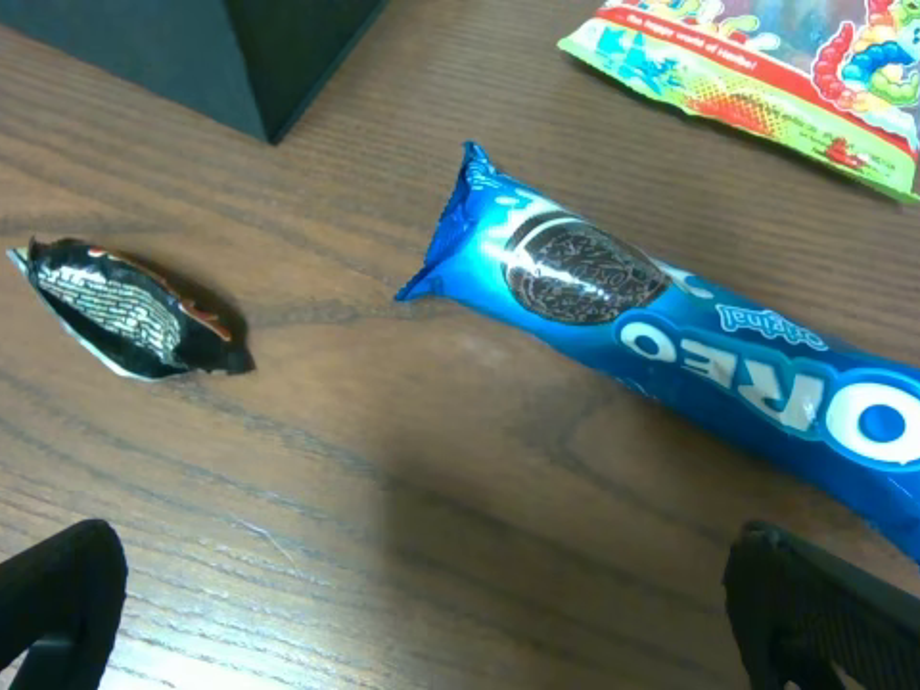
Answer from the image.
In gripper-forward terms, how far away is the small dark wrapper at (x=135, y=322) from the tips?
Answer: 10.4 centimeters.
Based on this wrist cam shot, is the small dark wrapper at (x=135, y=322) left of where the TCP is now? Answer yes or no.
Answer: Yes.
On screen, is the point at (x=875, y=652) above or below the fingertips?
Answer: Below.
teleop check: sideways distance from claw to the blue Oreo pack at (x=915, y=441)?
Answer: 12.9 centimeters to the right.
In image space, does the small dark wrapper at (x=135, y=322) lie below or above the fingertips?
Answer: Above.
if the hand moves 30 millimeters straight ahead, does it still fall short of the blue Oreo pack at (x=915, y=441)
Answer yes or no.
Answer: Yes.
